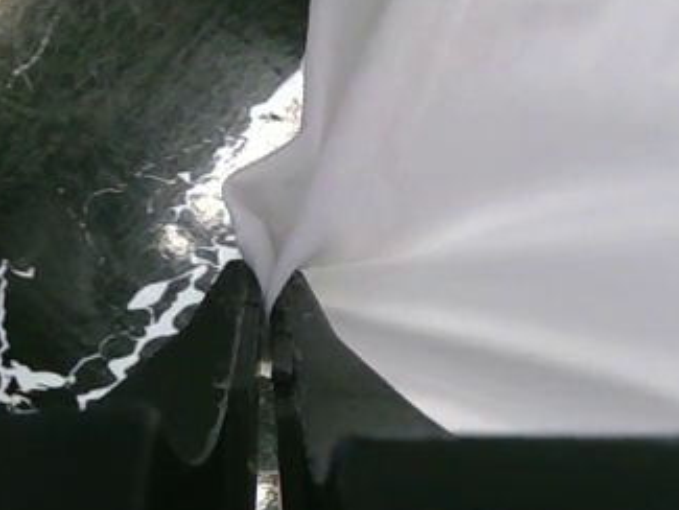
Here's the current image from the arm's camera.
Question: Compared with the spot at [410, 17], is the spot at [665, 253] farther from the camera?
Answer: yes

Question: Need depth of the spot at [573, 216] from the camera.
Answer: It's about 25.6 centimeters away.

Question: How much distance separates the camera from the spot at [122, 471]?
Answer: Roughly 3.5 centimeters from the viewpoint.

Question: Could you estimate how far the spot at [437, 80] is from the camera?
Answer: I'd say 23.3 centimeters.

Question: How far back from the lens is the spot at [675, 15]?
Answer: Close to 23.0 centimeters.

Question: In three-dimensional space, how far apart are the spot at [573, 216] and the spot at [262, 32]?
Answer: Best guess: 11.1 centimeters.

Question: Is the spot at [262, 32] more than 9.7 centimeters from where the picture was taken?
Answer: yes

